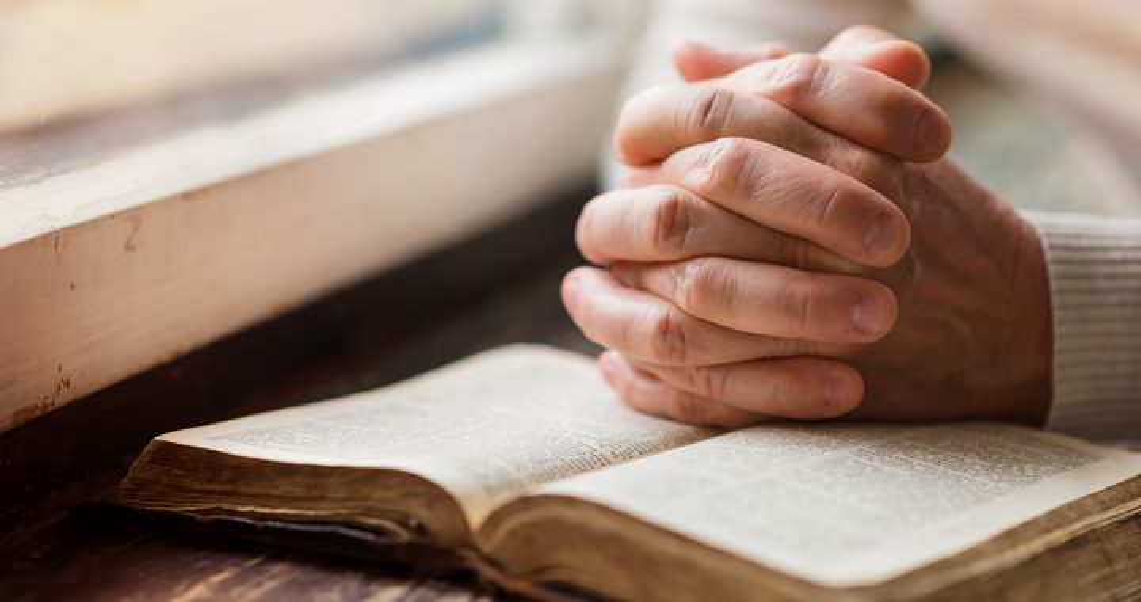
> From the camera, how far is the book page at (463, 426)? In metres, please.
0.422
